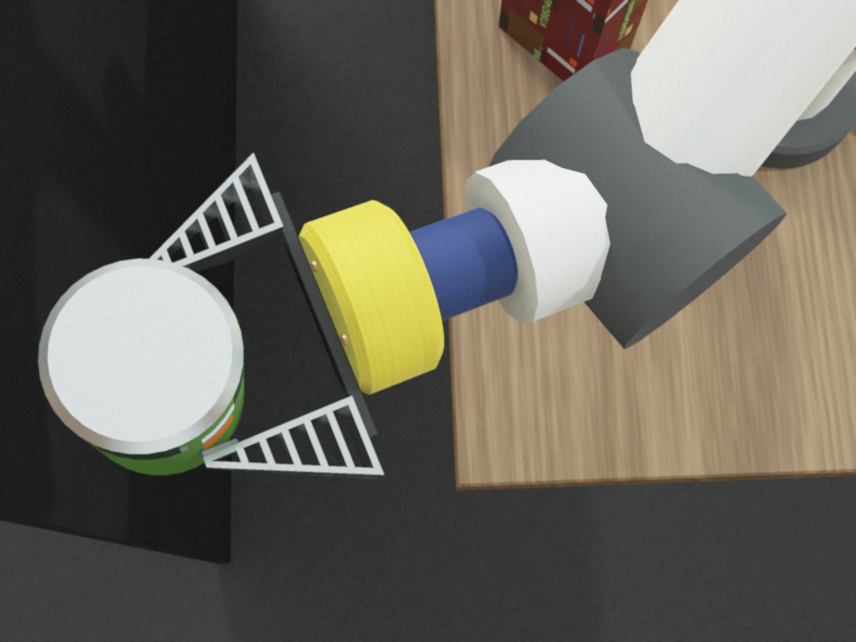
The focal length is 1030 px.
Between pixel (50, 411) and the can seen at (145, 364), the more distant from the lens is pixel (50, 411).
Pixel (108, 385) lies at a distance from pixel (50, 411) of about 498 mm.
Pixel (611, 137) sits 448 mm from the camera.
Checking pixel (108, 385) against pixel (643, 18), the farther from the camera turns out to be pixel (643, 18).
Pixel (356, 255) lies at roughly 422 mm from the camera.
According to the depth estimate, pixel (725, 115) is 436 mm from the camera.
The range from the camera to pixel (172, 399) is 380 mm.
